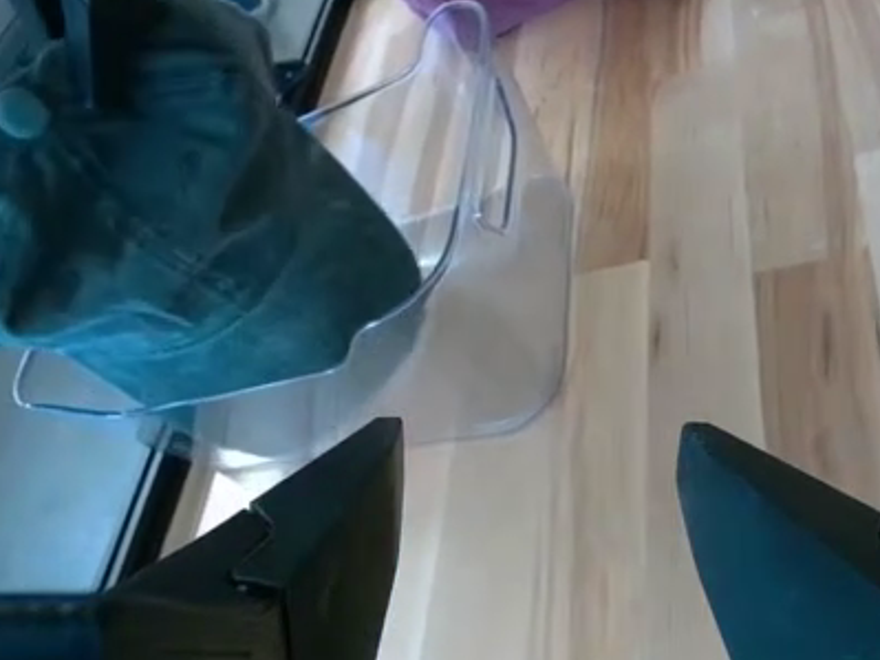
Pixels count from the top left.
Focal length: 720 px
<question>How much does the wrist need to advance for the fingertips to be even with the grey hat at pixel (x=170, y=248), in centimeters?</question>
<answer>18.4 centimeters</answer>
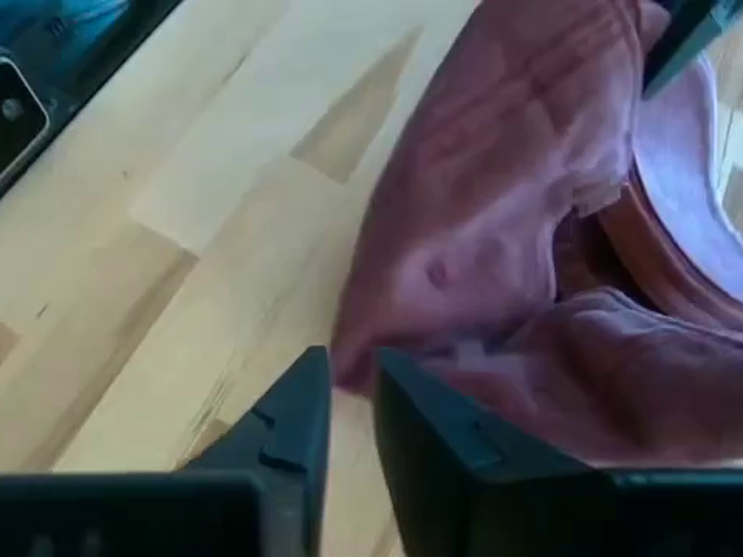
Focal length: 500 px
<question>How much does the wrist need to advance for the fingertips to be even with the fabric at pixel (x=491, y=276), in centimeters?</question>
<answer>6.9 centimeters</answer>
